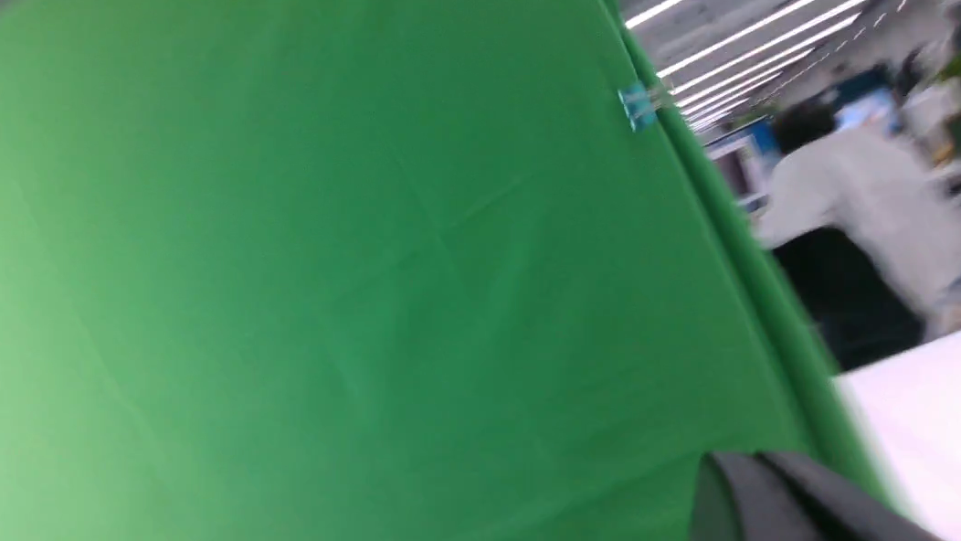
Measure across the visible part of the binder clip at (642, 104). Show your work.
True size ~ 2.8 cm
Edge pixels: (625, 112), (666, 93)
Size in the image = sqrt((666 - 625)**2 + (112 - 93)**2) = 45 px
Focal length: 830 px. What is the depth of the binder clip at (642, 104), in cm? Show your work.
Depth = focal length * true size / size in the image = 830 * 2.8 / 45 = 51.6 cm
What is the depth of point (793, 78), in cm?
380.3
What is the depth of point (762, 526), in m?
0.092
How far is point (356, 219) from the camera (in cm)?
54.4
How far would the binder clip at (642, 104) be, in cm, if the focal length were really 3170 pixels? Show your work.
Depth = focal length * true size / size in the image = 3170 * 2.8 / 45 = 197.2 cm
